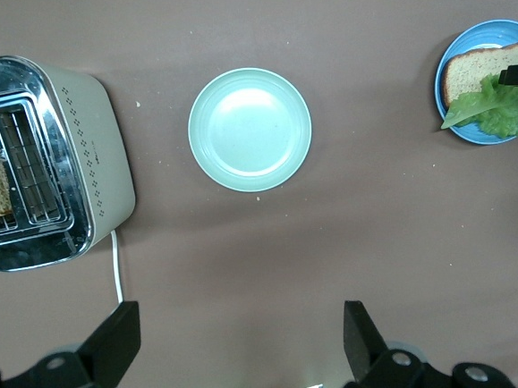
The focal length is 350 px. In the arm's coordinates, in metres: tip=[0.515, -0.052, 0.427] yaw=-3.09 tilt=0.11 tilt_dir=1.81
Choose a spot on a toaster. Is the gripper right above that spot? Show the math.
Toaster: pixel (46, 117)
Going straight down, the gripper lands at: (253, 164)
Gap right in the image ≈ -0.232 m
Gap up in the image ≈ 0.089 m
Image right, in the arm's axes = (cos(yaw), sin(yaw)) = (cos(-3.09), sin(-3.09)) = (-0.999, -0.052)
Image up, in the arm's axes = (-sin(yaw), cos(yaw)) = (0.052, -0.999)
Move = gap right × image right + gap up × image up = -0.232 × (-0.999, -0.052) + 0.089 × (0.052, -0.999) = (0.236, -0.077) m
Goal = tip + move = (0.515, -0.052) + (0.236, -0.077) = (0.751, -0.129) m
Distance to move = √(0.236² + (-0.077)²) = 0.248 m
Lined up (within 0.02 m)? 0.248 ≥ 0.02, so no
